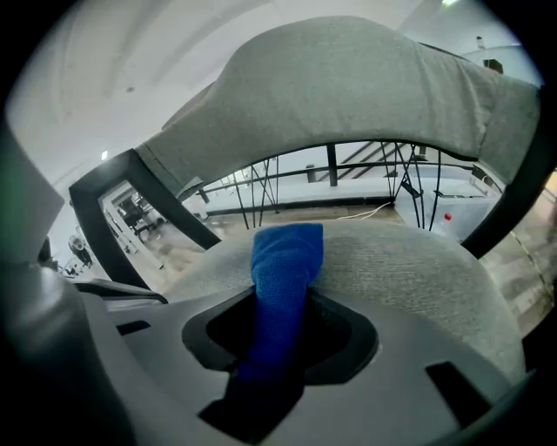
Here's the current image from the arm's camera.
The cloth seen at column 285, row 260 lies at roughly 9.5 cm from the camera.
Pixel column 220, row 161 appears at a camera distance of 20.5 cm.
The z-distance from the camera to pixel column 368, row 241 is 13.2 cm.
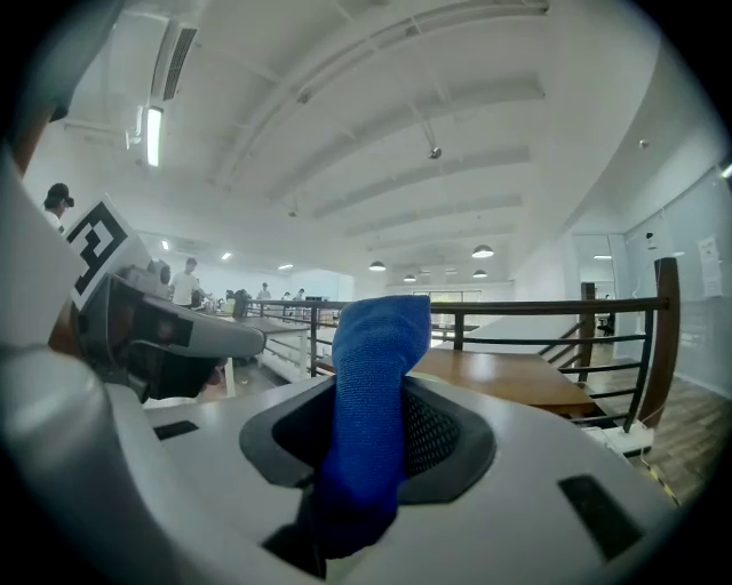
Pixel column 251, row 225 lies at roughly 376.5 cm from the camera.
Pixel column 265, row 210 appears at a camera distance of 382.4 cm.
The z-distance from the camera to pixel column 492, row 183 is 280.0 cm.
